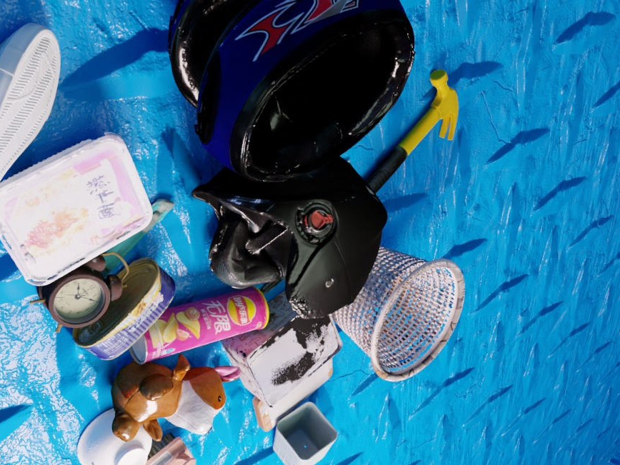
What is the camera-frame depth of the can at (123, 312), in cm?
88.5
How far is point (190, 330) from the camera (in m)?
0.95
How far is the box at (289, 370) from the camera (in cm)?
115.5
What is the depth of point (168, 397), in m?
0.93
